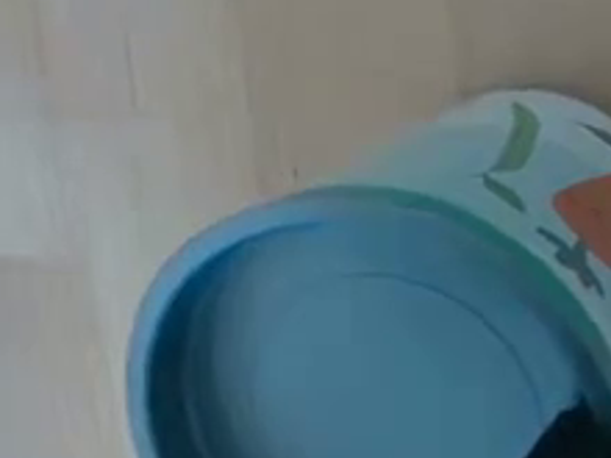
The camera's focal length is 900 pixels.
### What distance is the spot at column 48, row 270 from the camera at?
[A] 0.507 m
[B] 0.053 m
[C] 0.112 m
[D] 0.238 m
[D] 0.238 m

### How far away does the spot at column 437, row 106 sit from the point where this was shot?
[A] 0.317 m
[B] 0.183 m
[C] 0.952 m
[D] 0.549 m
[B] 0.183 m

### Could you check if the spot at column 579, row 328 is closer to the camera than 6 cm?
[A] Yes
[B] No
[B] No

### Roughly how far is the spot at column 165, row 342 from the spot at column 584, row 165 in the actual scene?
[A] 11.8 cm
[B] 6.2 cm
[B] 6.2 cm

